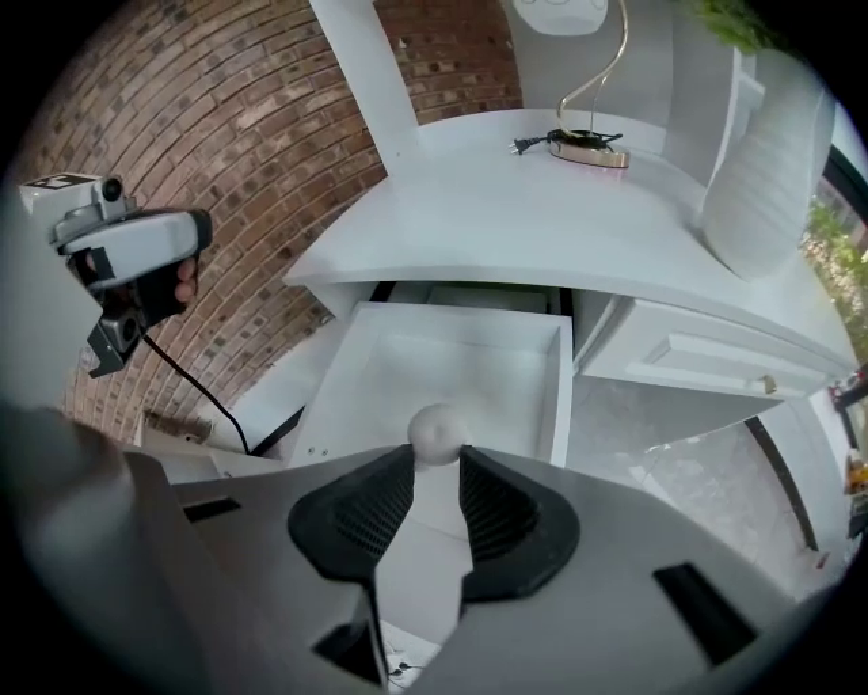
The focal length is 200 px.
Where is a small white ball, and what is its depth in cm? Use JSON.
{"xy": [437, 433], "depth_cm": 11.1}
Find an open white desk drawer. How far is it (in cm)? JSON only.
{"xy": [559, 388], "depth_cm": 19.9}
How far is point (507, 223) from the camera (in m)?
0.171
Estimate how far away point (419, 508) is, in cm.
24.4
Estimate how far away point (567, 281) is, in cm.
13.3
